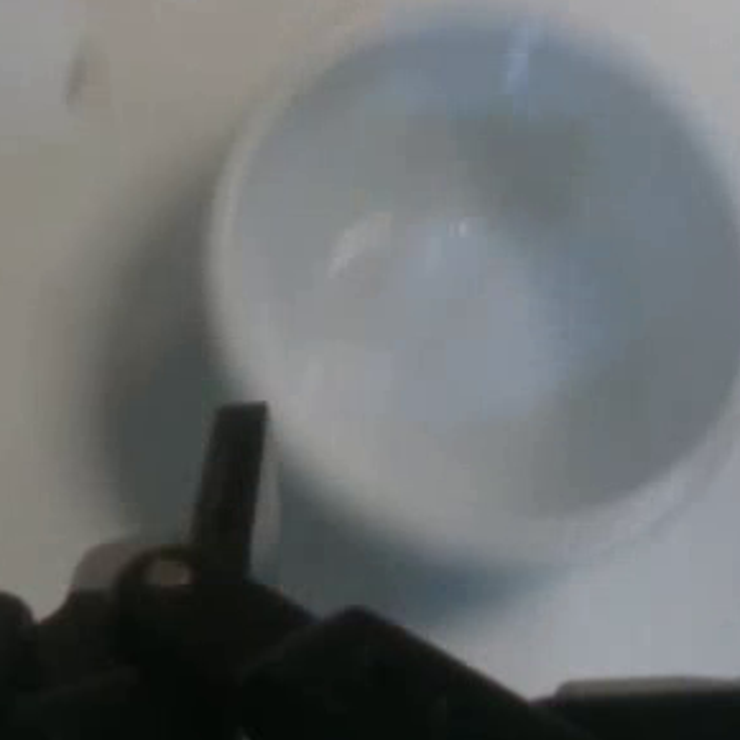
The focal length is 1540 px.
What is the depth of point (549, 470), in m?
0.40
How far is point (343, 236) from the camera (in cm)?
42.4
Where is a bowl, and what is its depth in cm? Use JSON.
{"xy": [481, 259], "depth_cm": 43.2}
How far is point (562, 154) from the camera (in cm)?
41.8
